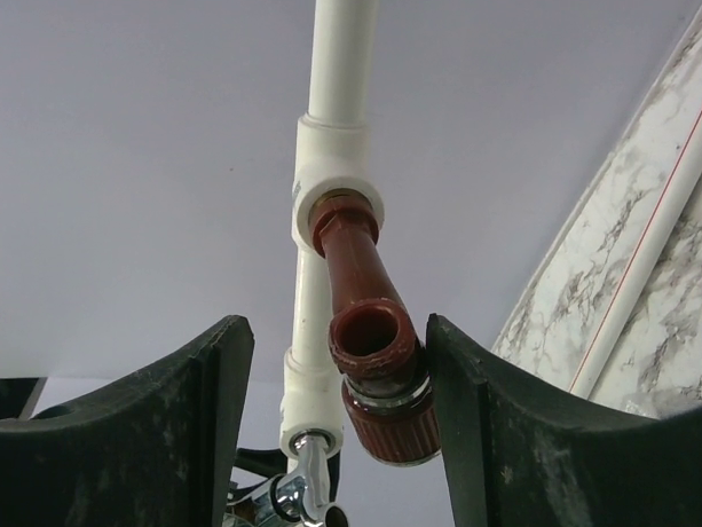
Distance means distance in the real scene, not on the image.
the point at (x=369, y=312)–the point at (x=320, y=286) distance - 12cm.
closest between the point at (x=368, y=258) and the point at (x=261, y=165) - The point at (x=368, y=258).
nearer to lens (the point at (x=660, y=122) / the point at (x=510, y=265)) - The point at (x=660, y=122).
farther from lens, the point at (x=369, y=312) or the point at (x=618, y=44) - The point at (x=618, y=44).
